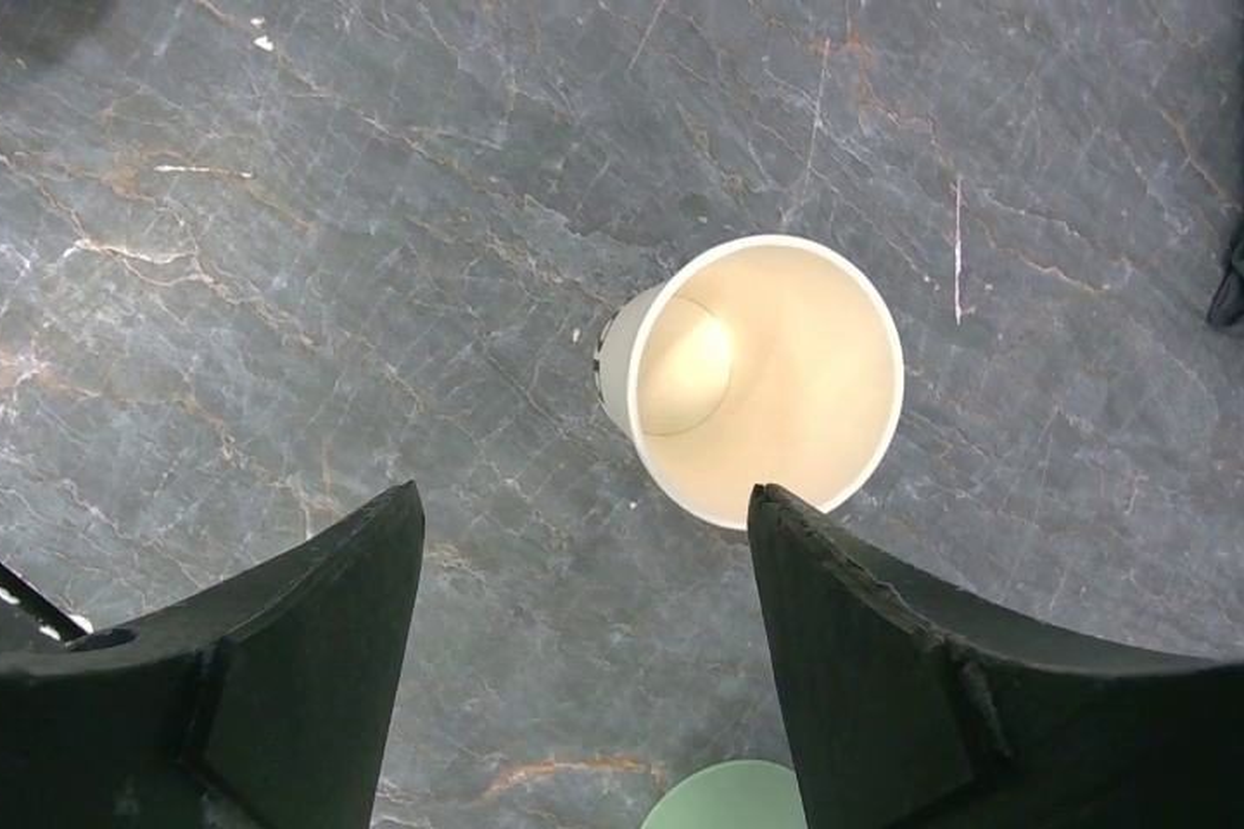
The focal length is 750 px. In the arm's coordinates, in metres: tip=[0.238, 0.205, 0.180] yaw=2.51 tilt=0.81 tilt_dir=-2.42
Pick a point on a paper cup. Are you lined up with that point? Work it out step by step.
Paper cup: at (750, 375)
Going straight down, the gripper lands at: (498, 418)
Error right in the image: about 0.104 m
Error up in the image: about 0.017 m
Image right, in the arm's axes = (cos(yaw), sin(yaw)) = (cos(2.51), sin(2.51)) = (-0.807, 0.590)
Image up, in the arm's axes = (-sin(yaw), cos(yaw)) = (-0.590, -0.807)
Move = error right * image right + error up * image up = 0.104 * (-0.807, 0.590) + 0.017 * (-0.590, -0.807) = (-0.094, 0.048) m
Goal = tip + move = (0.238, 0.205) + (-0.094, 0.048) = (0.144, 0.253) m
Length of the move = sqrt((-0.094)^2 + 0.048^2) = 0.106 m
Lined up (within 0.02 m)? 0.106 >= 0.02, so no
